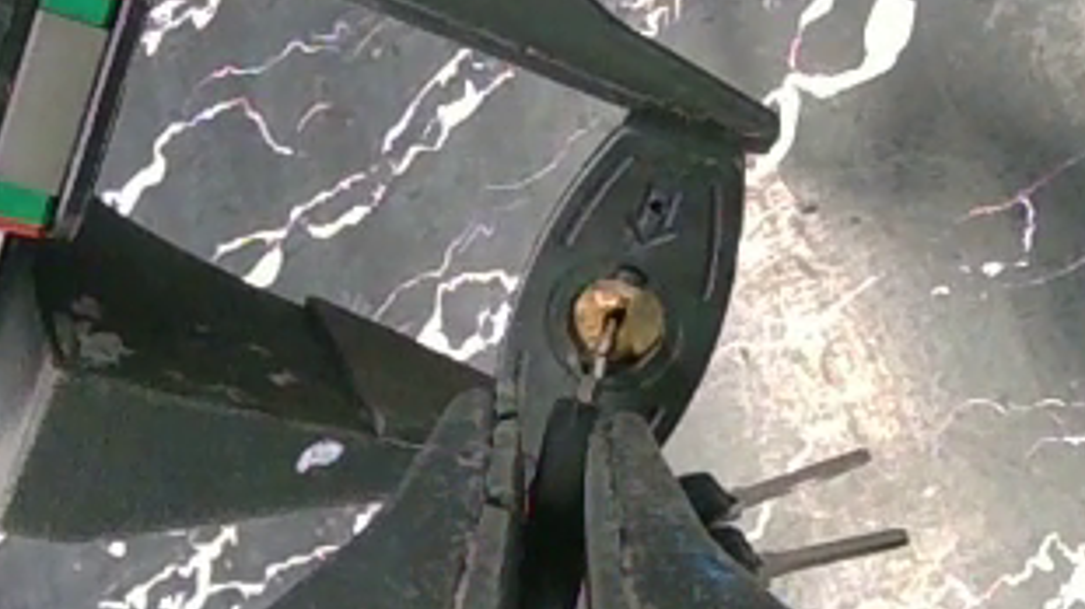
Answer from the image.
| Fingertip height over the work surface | 21 cm |
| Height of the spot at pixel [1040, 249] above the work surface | 0 cm |
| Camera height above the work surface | 33 cm |
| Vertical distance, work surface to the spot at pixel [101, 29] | 23 cm |
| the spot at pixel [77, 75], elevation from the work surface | 23 cm |
